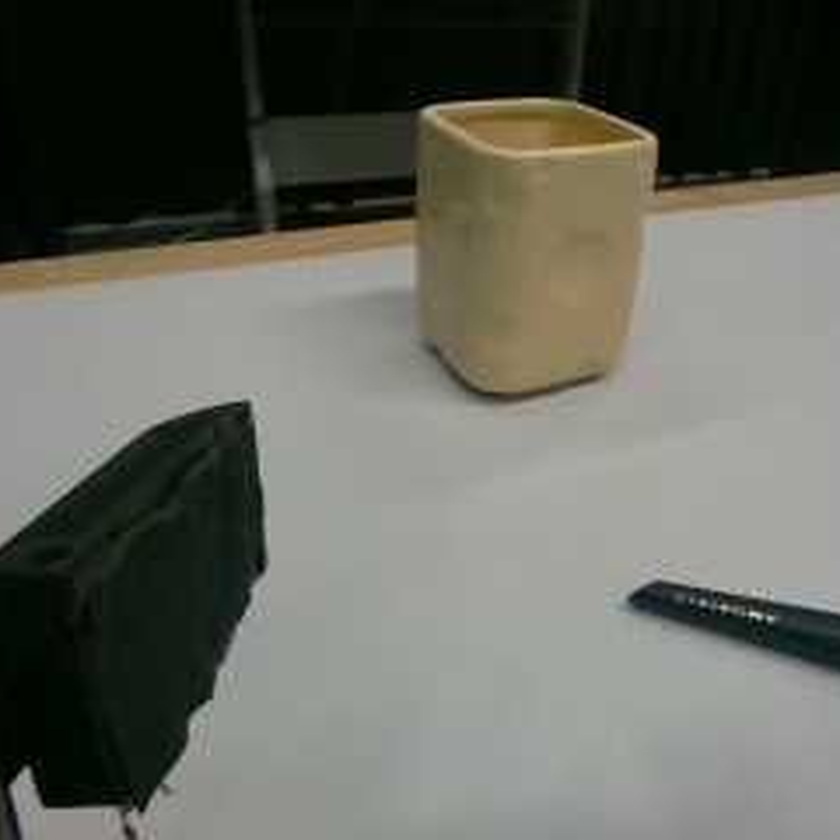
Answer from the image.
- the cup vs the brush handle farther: cup
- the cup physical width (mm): 99
